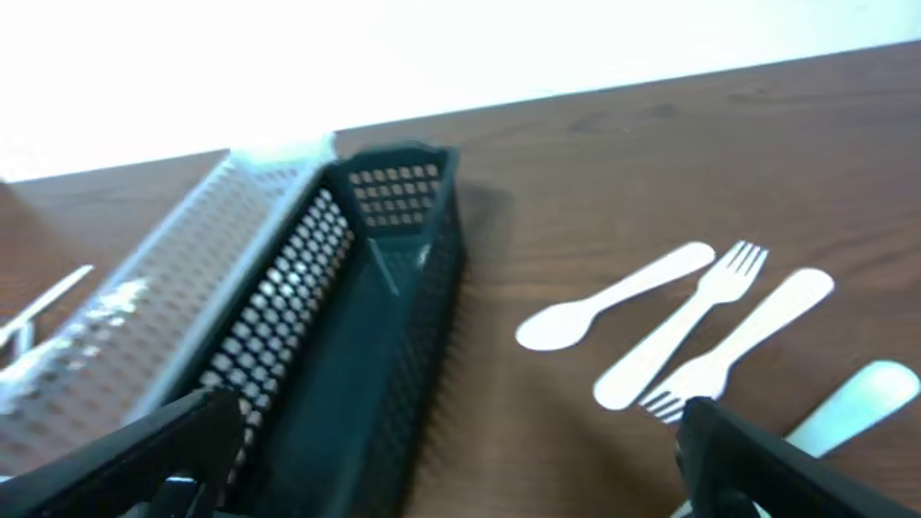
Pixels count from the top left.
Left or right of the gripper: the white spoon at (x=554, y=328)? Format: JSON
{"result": "right"}
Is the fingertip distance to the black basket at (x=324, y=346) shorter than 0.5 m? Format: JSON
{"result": true}
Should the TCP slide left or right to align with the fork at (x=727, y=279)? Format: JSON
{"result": "right"}
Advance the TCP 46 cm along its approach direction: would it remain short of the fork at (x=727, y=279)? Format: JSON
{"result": false}
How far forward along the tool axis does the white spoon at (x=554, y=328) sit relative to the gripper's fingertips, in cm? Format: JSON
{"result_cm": 20.5}
